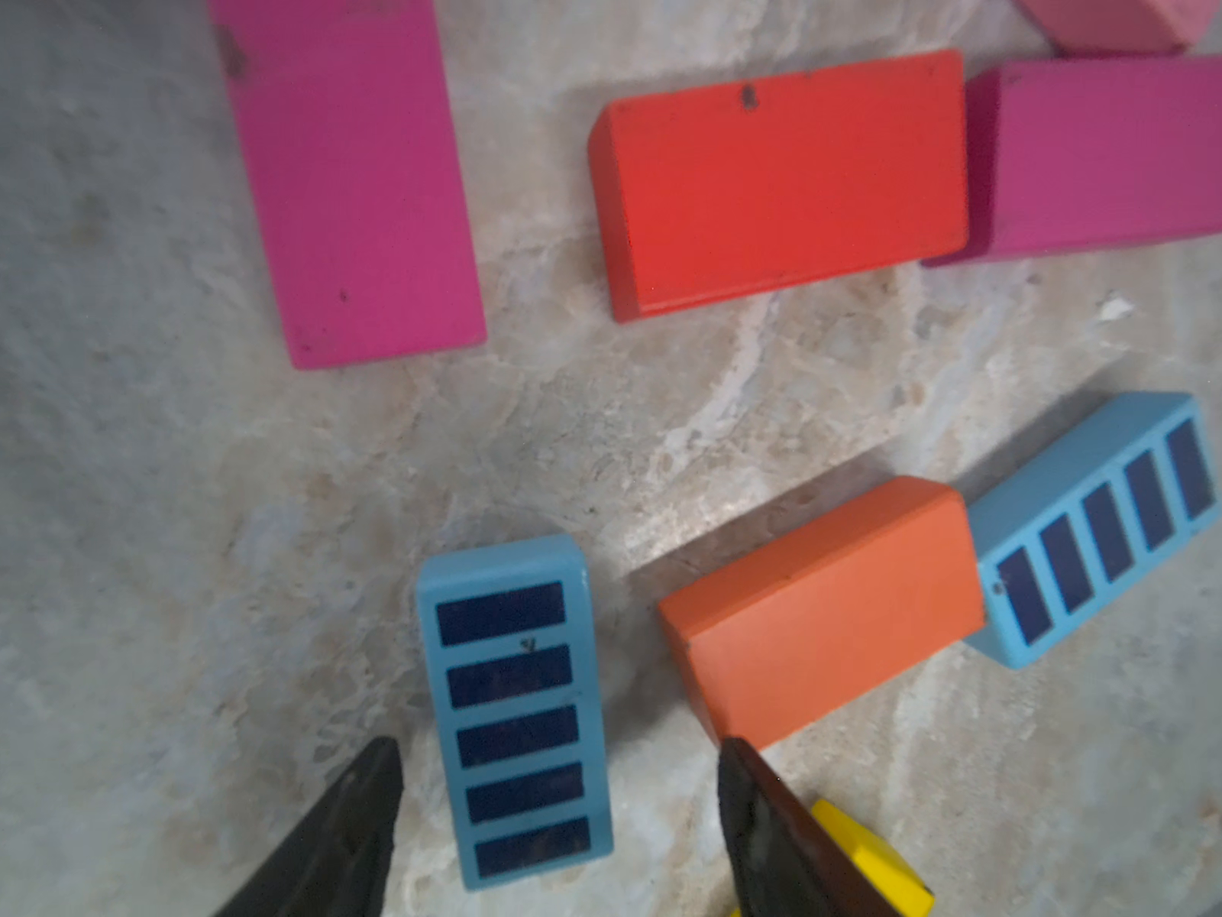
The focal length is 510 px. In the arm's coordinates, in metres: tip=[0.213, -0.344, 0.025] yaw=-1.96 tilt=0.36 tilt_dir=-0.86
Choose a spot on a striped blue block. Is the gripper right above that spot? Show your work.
Striped blue block: pixel (513, 708)
Where the gripper would land: (561, 757)
Gap right in the picture ≈ -0.009 m
Gap up in the picture ≈ 0.012 m
Picture right, in the arm's axes = (cos(yaw), sin(yaw)) = (cos(-1.96), sin(-1.96)) = (-0.379, -0.925)
Picture up, in the arm's axes = (-sin(yaw), cos(yaw)) = (0.925, -0.379)
Move = gap right · picture right + gap up · picture up = -0.009 · (-0.379, -0.925) + 0.012 · (0.925, -0.379) = (0.015, 0.004) m
Target = tip + move = (0.213, -0.344) + (0.015, 0.004) = (0.228, -0.340) m
Length of the move = √(0.015² + 0.004²) = 0.016 m
Lined up (within 0.02 m)? 0.016 < 0.02, so yes
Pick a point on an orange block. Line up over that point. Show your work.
Orange block: pixel (822, 612)
Where the gripper would land: (561, 757)
Gap right in the picture ≈ 0.050 m
Gap up in the picture ≈ 0.024 m
Picture right, in the arm's axes = (cos(yaw), sin(yaw)) = (cos(-1.96), sin(-1.96)) = (-0.379, -0.925)
Picture up, in the arm's axes = (-sin(yaw), cos(yaw)) = (0.925, -0.379)
Move = gap right · picture right + gap up · picture up = 0.050 · (-0.379, -0.925) + 0.024 · (0.925, -0.379) = (0.003, -0.055) m
Target = tip + move = (0.213, -0.344) + (0.003, -0.055) = (0.216, -0.399) m
Length of the move = √(0.003² + (-0.055)²) = 0.055 m
Lined up already (within 0.02 m)? 0.055 ≥ 0.02, so no
